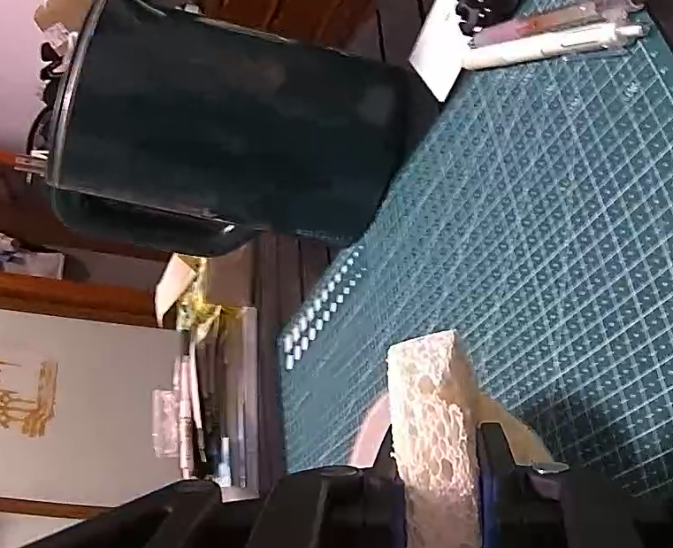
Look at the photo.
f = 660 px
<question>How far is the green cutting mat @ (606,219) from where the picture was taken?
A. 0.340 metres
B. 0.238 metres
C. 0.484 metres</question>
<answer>B</answer>
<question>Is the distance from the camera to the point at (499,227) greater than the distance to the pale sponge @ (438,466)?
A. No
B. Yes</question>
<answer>B</answer>
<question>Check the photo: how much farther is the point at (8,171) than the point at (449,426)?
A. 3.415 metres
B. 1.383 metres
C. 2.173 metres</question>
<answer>C</answer>
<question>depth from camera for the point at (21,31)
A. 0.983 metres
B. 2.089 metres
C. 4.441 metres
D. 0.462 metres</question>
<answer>B</answer>
